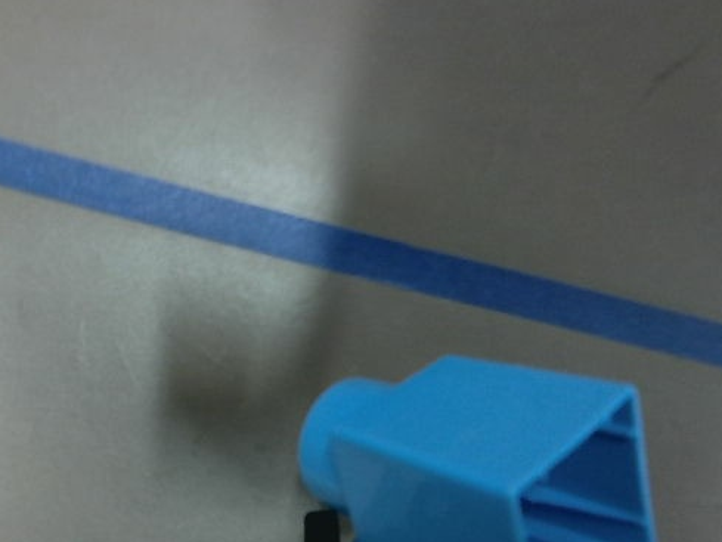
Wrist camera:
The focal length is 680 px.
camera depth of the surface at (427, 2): 15.7 centimeters
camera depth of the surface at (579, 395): 11.5 centimeters
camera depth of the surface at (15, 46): 15.6 centimeters
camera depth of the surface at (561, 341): 17.6 centimeters
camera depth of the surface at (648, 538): 11.9 centimeters
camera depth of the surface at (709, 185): 16.9 centimeters
